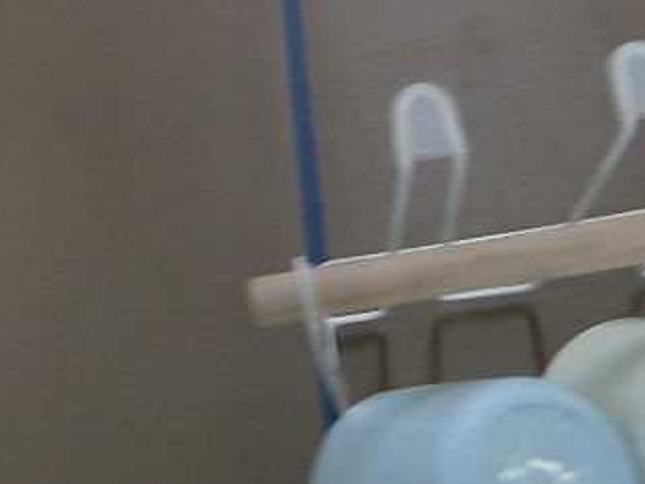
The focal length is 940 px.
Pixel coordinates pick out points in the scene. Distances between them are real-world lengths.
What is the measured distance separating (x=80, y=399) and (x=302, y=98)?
0.18 meters

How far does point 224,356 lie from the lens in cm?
43.1

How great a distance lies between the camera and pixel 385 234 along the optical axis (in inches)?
17.48

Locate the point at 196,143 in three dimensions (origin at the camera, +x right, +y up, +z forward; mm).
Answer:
(-64, 50, 471)

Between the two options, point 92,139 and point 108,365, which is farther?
point 92,139

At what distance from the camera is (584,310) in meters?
0.42

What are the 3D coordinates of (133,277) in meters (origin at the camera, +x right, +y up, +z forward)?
(-0.091, -0.017, 0.449)

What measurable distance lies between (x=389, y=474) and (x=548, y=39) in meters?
0.28

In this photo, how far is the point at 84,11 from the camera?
1.661ft

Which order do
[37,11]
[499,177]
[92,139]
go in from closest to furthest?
[499,177]
[92,139]
[37,11]

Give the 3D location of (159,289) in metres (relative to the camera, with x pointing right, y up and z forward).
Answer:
(-0.077, -0.023, 0.446)

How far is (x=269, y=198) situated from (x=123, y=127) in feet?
0.29

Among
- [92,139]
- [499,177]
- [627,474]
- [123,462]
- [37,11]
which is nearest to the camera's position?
[627,474]

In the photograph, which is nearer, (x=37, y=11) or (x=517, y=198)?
(x=517, y=198)

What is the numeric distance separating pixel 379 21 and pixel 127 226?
6.58 inches

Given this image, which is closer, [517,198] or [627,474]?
[627,474]

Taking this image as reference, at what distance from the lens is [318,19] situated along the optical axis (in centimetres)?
48.9

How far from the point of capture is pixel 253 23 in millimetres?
492

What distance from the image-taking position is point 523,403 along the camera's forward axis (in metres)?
0.25

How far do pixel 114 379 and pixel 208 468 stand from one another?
0.06 m

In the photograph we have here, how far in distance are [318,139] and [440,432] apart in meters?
0.24

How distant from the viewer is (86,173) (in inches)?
18.57

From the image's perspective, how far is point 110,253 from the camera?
0.46 meters
